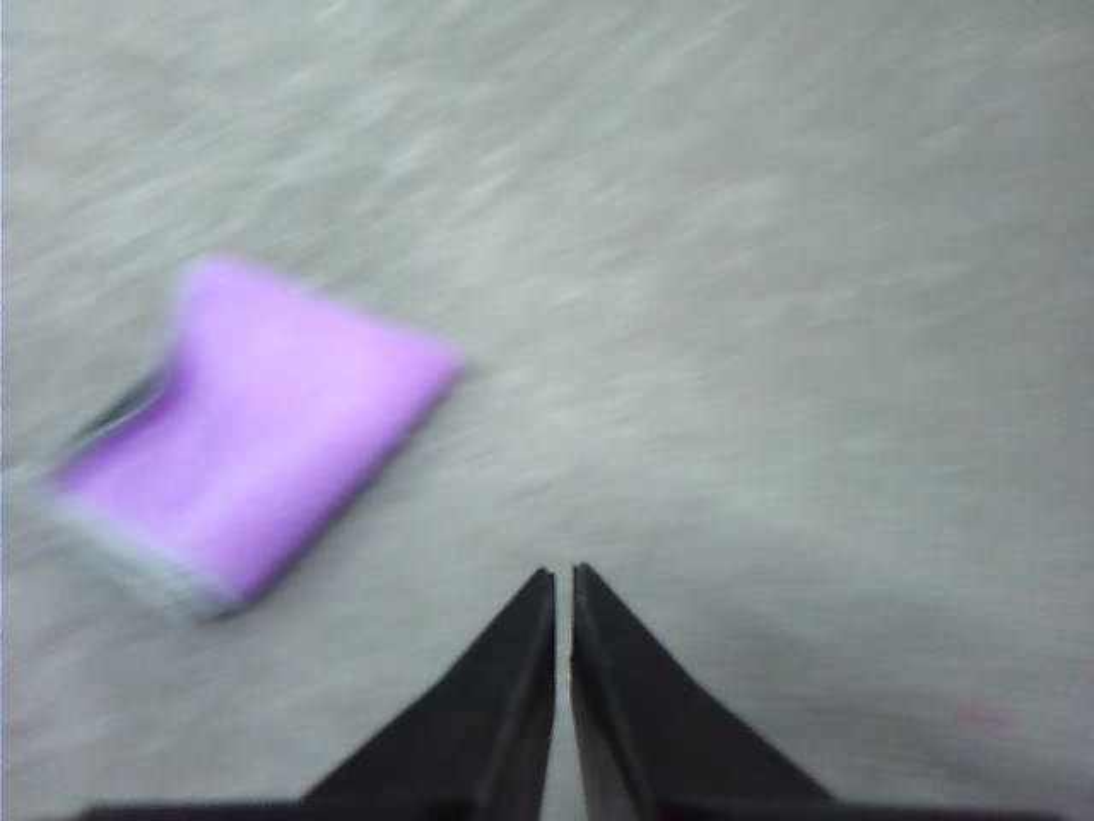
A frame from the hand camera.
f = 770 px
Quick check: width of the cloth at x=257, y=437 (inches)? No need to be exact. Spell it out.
Five inches
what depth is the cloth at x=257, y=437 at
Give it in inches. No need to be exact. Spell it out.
Twelve inches
